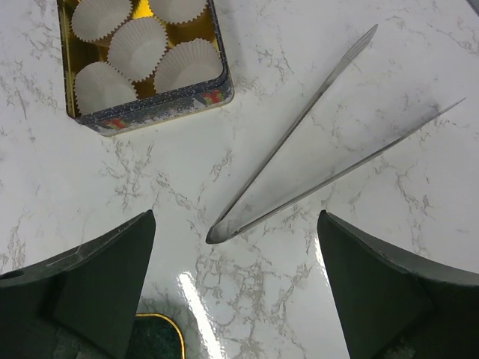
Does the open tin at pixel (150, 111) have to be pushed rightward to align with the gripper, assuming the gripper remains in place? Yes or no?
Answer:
Yes.
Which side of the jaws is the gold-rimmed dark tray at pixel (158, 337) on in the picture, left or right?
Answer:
left
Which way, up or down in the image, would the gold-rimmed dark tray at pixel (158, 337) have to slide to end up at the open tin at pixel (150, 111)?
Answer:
up
